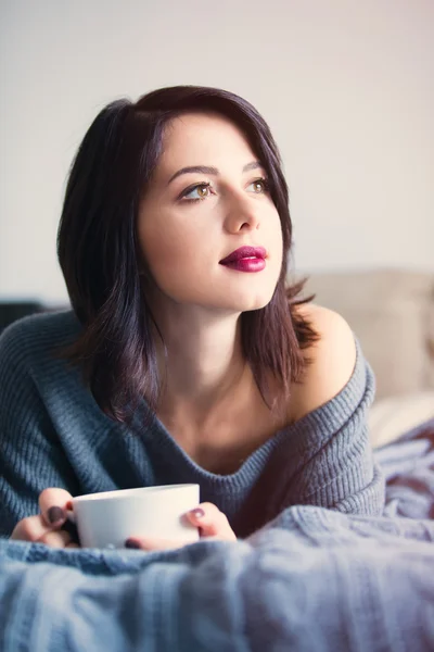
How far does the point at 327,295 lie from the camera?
1.70 m

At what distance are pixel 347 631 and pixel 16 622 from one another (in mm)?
199

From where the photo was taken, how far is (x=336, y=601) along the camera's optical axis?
16.3 inches

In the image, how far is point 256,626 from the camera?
16.4 inches

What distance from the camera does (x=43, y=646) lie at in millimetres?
430

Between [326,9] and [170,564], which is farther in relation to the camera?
[326,9]

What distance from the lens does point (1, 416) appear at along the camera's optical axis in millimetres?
976

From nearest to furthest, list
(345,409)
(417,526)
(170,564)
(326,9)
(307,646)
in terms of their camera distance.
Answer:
1. (307,646)
2. (170,564)
3. (417,526)
4. (345,409)
5. (326,9)

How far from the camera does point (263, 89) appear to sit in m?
1.83

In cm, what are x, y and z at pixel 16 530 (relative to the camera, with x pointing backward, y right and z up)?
(-72, -20, -20)

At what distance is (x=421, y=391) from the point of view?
161cm

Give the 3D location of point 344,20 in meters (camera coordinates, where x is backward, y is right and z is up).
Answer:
(-1.83, 0.32, 0.77)

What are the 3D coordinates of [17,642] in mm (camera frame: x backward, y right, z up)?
(-435, -119, -190)

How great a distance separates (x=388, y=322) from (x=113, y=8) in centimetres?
106

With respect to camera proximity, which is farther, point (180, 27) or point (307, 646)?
point (180, 27)

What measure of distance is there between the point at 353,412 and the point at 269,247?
24cm

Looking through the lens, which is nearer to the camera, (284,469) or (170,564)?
(170,564)

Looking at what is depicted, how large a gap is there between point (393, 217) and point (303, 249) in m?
0.25

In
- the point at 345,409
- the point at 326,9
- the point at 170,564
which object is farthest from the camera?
the point at 326,9

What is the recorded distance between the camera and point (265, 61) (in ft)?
5.99

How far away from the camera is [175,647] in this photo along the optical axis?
16.9 inches

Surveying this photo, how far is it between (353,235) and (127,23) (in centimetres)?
80

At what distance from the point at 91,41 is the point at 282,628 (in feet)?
5.78
